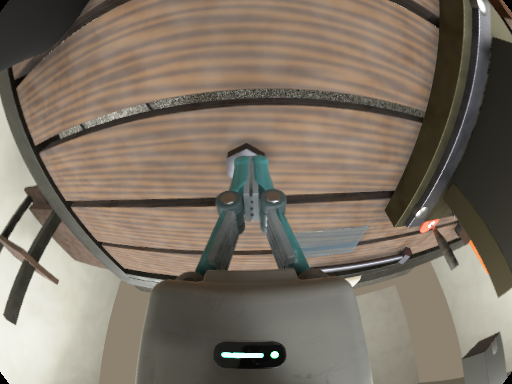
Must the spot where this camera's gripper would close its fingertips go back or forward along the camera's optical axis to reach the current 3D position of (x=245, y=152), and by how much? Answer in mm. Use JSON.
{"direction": "forward", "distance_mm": 70}

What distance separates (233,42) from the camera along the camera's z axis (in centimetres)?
14.1

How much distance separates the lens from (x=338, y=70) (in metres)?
0.158

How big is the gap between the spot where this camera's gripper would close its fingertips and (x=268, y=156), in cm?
10.2

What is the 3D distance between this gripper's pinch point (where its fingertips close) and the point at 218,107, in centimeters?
10.5

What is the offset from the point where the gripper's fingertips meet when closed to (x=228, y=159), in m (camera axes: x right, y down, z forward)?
(-0.028, -0.028, 0.076)

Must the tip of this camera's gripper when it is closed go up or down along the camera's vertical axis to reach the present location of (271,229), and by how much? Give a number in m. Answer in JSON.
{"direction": "down", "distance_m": 0.029}

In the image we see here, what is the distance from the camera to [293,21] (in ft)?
0.414

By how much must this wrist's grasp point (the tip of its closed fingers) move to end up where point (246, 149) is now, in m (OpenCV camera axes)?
(-0.007, -0.038, 0.069)

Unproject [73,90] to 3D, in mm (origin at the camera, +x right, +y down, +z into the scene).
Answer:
(-247, -138, 141)

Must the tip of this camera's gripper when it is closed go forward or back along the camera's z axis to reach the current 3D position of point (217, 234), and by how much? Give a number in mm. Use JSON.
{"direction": "back", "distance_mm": 51}

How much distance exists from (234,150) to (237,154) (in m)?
0.012

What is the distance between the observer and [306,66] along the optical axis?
6.22 inches

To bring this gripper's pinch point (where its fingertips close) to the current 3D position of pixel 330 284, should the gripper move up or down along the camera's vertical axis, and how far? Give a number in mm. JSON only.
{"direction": "down", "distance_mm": 38}

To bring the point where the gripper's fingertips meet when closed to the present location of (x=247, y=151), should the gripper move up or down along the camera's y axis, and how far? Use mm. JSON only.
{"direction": "up", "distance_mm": 36}

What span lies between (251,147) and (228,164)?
0.033m

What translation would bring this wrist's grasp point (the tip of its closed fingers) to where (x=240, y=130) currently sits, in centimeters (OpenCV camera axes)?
(-1.5, -6.1, 7.0)

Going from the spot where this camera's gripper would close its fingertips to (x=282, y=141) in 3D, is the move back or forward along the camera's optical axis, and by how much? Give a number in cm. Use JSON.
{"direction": "forward", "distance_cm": 8.0}

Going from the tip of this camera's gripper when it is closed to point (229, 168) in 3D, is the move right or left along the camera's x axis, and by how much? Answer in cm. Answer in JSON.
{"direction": "left", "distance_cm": 2.8}
